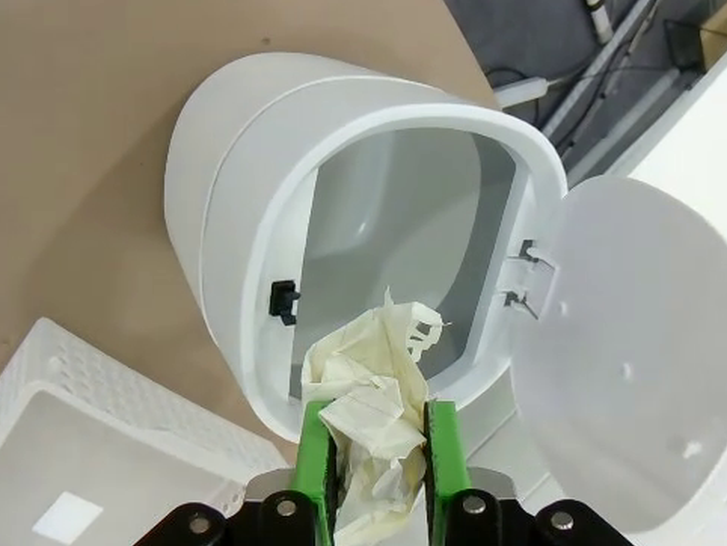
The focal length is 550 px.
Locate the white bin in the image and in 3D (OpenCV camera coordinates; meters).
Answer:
(236, 166), at (-0.041, -0.034, 0.169)

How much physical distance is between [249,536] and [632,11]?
194.1 cm

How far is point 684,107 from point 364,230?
388mm

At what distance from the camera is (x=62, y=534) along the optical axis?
0.321 meters

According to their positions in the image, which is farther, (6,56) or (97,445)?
(97,445)

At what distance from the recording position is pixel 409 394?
134 millimetres

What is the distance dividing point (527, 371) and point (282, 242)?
0.392 ft

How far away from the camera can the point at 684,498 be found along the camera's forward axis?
0.128 metres

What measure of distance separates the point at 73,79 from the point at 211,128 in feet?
0.272

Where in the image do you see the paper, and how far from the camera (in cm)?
(371, 415), 12.9 cm

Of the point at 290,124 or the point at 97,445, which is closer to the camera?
the point at 290,124

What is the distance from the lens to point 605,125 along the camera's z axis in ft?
5.619

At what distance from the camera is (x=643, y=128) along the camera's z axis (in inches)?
70.59

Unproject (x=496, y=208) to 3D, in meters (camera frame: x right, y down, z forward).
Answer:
(0.057, -0.027, 0.227)

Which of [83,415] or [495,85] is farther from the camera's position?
[495,85]

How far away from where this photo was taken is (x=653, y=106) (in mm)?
1792

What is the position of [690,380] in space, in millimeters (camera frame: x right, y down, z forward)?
(91, 30, 132)

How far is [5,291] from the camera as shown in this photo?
0.793ft

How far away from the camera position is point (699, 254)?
13.2cm
